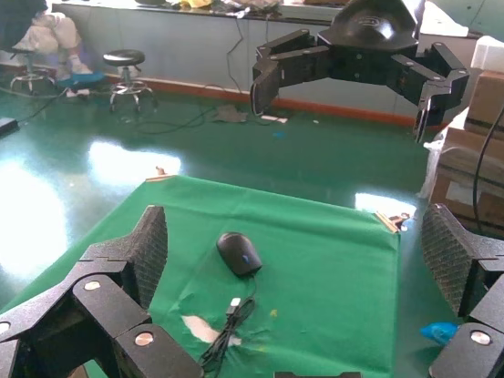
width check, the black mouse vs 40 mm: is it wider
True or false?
True

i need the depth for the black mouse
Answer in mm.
698 mm

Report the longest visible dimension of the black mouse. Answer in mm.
92 mm

